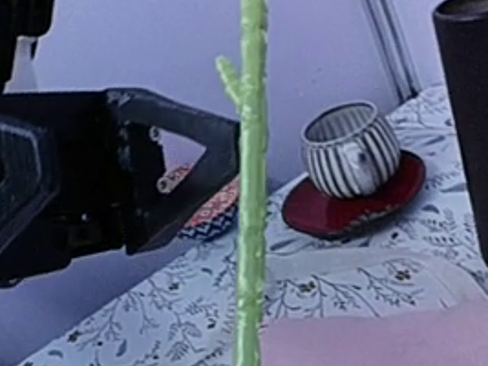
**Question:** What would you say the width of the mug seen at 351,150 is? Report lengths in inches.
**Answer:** 3.8 inches.

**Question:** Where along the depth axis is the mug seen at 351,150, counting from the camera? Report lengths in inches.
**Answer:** 23.0 inches.

